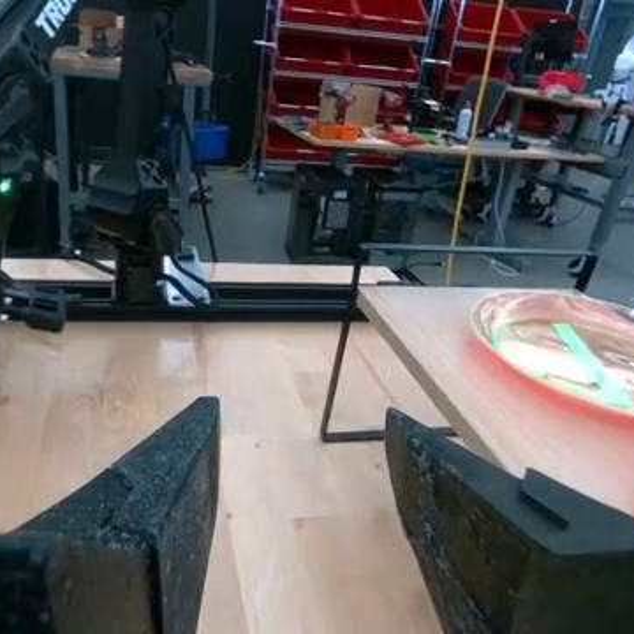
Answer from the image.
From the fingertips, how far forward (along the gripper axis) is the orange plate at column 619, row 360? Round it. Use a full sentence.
The remaining forward travel before the fingers are even with the orange plate at column 619, row 360 is 22 cm.
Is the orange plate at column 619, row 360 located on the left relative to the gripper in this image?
No.
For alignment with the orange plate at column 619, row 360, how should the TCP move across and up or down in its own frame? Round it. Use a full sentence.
The alignment correction needed for the orange plate at column 619, row 360 in the gripper's frame is 22 cm right and 9 cm down.
